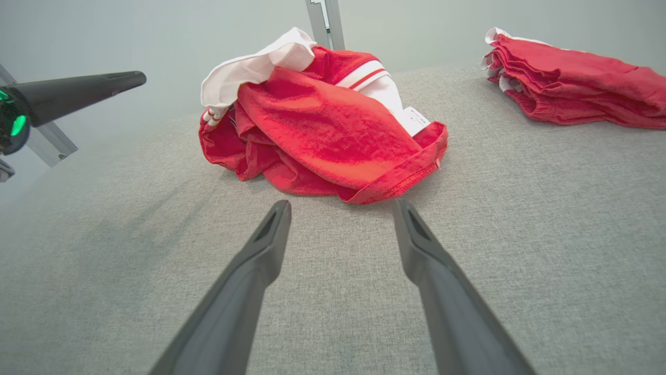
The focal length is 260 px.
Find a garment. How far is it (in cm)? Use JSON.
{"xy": [304, 116], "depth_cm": 21.0}
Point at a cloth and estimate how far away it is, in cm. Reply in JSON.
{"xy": [572, 87], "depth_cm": 21.8}
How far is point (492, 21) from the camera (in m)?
0.645
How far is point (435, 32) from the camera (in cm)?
67.0
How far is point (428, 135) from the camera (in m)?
0.227
